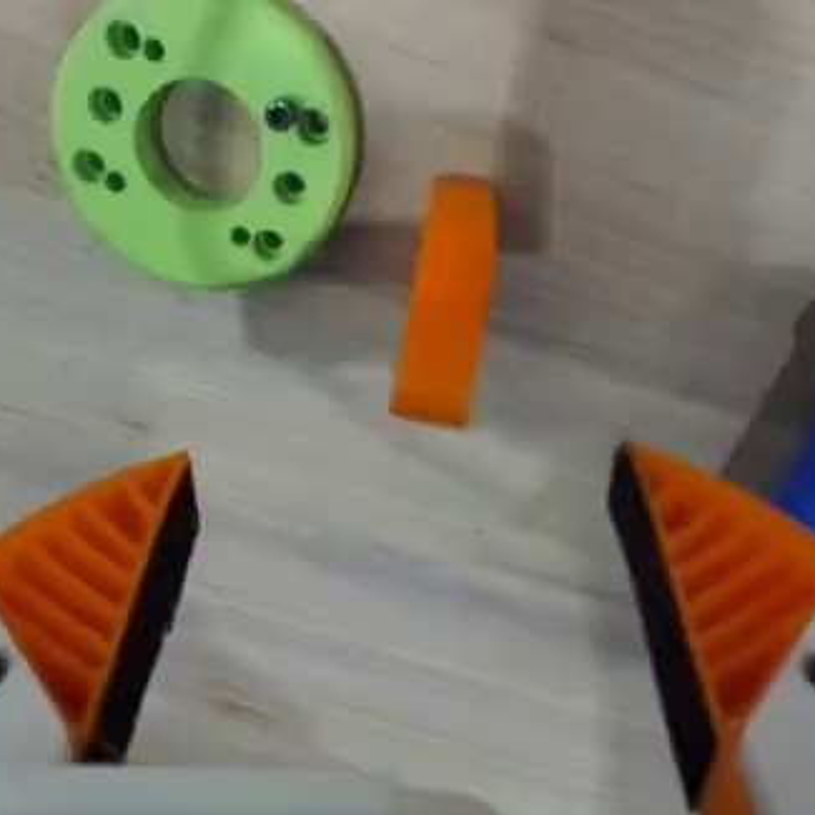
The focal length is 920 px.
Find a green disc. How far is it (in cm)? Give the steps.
Location: (204, 239)
Edge pixels: (53, 142), (357, 142)
Apparent size = 357 - 53 = 304 px
Physical size ~ 8.9 cm
Distance from the camera = focal length * physical size / apparent size = 920 * 8.9 / 304 = 26.9 cm
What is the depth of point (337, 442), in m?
0.332
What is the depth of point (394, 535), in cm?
34.8
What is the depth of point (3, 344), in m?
0.324
